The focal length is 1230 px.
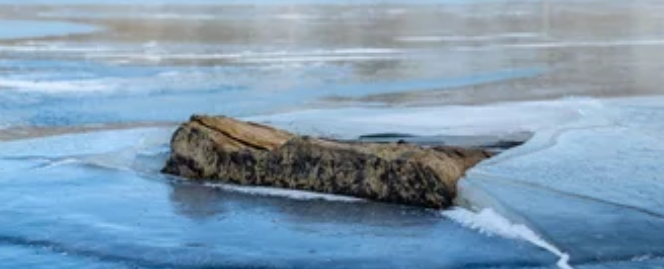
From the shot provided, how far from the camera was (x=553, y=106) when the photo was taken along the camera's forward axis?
418 inches

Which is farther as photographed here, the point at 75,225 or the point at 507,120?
the point at 507,120

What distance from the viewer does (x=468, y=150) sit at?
25.2ft

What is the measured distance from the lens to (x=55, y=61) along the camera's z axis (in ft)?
52.9

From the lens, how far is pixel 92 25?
25432mm

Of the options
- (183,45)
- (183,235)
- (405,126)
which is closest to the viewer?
(183,235)

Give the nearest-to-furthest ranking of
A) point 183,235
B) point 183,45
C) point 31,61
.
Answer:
point 183,235
point 31,61
point 183,45

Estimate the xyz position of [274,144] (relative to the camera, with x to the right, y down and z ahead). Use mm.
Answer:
(-357, 62, 7657)

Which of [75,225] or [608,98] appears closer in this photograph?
[75,225]

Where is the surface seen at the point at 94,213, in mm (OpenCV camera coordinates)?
(-1262, 419, 6624)

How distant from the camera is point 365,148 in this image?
281 inches

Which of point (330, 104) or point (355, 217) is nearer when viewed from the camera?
point (355, 217)

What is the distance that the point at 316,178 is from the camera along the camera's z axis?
7.13 meters

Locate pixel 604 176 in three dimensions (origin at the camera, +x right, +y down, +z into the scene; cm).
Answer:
(157, 25, 700)

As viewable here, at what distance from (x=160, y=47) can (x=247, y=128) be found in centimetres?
1142

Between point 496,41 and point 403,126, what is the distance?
11.1 meters

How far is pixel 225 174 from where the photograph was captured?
298 inches

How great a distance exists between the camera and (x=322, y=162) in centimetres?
715

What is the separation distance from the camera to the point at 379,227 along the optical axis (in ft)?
20.3

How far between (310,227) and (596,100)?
5.49 m

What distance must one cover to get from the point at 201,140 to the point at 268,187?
640mm

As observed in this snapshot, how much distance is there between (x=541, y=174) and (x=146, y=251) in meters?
2.41

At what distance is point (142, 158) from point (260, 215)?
6.92ft
